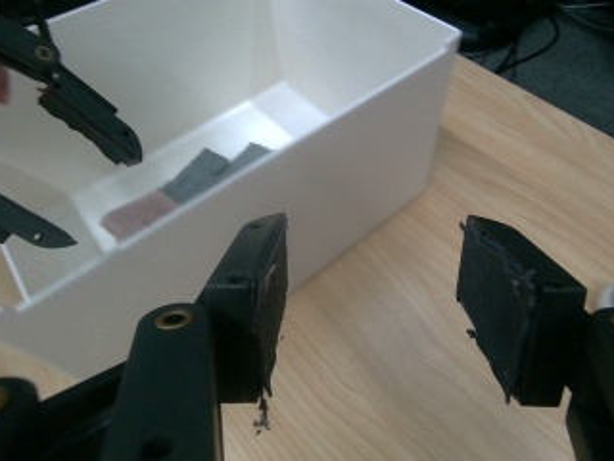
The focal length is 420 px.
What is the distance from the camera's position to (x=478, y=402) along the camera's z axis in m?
0.264

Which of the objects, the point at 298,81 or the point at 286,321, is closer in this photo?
the point at 286,321

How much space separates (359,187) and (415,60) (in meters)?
0.098

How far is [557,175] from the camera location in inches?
14.30

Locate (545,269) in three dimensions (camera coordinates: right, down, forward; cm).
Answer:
(4.3, 0.7, 7.3)

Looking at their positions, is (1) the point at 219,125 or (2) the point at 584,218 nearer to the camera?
(2) the point at 584,218

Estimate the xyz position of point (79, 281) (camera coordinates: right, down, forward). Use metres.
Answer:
(-0.094, 0.021, 0.179)

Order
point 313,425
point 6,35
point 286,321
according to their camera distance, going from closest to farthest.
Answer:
point 6,35 < point 313,425 < point 286,321

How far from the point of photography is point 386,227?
13.66 inches

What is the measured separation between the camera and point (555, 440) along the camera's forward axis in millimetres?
247

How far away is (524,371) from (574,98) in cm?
156.3

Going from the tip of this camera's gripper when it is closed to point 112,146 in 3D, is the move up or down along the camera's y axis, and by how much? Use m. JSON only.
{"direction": "up", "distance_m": 0.040}

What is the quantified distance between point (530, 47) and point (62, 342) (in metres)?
1.737

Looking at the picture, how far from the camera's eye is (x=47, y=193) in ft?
1.211

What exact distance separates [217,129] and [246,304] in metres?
0.379

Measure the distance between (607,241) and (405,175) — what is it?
0.175 metres

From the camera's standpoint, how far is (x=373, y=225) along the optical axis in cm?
33.9

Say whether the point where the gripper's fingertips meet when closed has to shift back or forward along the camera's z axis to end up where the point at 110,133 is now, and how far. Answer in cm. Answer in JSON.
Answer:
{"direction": "forward", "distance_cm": 5.7}

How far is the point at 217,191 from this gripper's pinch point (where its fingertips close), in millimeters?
106

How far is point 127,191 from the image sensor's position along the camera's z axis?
1.268 ft

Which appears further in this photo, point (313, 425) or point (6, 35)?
point (313, 425)

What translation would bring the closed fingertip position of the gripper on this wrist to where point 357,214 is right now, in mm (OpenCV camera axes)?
(22, -18, 195)

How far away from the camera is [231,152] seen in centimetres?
40.4

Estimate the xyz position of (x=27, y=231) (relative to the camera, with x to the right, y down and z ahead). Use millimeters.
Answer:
(-100, 0, 156)

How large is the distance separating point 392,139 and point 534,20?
1.693 meters

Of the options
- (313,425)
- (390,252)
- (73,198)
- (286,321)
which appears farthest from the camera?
(73,198)

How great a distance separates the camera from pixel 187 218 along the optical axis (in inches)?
7.68
